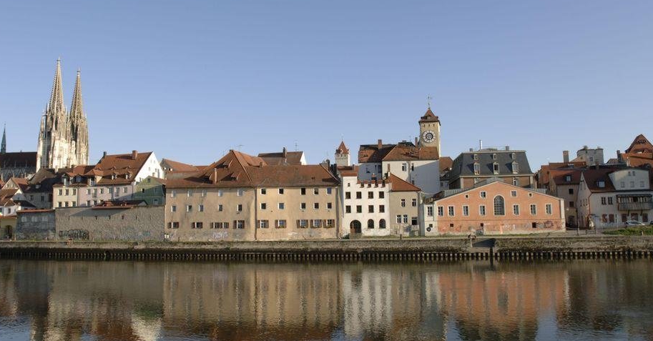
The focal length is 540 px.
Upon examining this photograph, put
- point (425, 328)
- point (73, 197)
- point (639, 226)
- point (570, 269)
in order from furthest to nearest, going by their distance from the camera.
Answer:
point (73, 197) > point (639, 226) > point (570, 269) > point (425, 328)

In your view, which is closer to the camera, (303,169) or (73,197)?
(303,169)

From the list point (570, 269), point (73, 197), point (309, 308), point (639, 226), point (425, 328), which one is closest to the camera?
point (425, 328)

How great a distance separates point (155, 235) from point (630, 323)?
51.4m

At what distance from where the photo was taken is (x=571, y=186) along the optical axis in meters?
71.0

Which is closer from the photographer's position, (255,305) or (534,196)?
(255,305)

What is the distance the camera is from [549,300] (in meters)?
32.0

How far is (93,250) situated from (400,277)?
36.4 m

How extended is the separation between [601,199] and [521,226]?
11.9 m

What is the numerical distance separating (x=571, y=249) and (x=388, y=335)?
34666 mm

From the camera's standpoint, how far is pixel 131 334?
26.1m

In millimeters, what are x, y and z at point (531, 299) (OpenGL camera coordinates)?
(12199, -7653, -32492)

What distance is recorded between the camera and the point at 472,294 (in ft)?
113

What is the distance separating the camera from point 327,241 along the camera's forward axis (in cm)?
5542

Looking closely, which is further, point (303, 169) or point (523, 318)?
point (303, 169)

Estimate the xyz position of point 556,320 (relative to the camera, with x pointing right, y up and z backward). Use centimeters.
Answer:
(1147, -750, -2732)

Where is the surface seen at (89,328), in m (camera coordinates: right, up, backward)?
(-11.90, -7.92, -27.34)

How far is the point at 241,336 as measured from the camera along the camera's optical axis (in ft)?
82.7

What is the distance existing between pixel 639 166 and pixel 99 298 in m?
65.9

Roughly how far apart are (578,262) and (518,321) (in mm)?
26263

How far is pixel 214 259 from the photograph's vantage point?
5646 cm

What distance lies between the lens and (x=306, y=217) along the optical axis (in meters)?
62.3

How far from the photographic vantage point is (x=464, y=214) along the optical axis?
202 ft
